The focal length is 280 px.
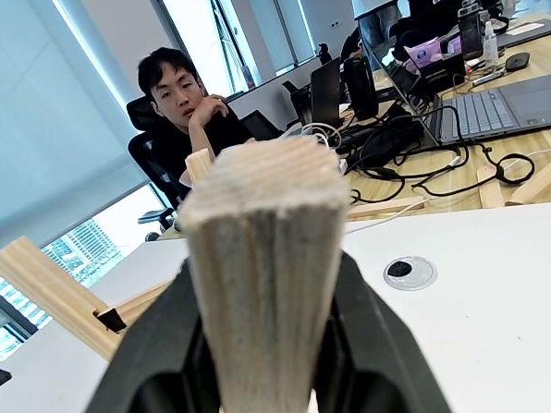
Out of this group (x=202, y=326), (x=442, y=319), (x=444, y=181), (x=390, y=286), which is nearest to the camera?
(x=202, y=326)

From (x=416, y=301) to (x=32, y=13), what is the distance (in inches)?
86.49

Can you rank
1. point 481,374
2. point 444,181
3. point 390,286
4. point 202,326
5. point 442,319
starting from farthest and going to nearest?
point 444,181 → point 390,286 → point 442,319 → point 481,374 → point 202,326

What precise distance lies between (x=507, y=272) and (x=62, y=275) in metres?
0.419

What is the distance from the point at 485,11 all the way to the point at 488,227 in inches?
50.70

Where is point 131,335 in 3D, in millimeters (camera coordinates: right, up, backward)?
(-31, -28, -58)

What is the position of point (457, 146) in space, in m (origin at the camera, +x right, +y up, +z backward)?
(0.363, 0.119, -0.580)

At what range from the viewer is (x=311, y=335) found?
62 mm

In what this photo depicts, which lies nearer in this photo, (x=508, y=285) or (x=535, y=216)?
(x=508, y=285)

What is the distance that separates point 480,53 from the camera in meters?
1.128

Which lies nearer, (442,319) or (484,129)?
(442,319)

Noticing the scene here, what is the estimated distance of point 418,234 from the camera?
0.385 m

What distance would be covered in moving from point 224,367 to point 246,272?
0.089 ft

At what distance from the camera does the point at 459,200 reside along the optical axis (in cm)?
42.9

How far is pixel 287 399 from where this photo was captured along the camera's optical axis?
0.226 ft

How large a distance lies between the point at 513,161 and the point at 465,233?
192mm

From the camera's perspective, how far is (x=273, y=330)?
6.0 cm

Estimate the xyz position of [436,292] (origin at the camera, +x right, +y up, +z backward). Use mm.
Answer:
(170, -91, -294)

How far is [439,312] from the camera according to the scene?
0.892 ft

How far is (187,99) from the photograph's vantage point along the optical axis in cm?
96.7

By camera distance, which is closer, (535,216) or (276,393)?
(276,393)

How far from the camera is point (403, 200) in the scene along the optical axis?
47.3cm

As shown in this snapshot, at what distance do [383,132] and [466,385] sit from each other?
64.1 centimetres
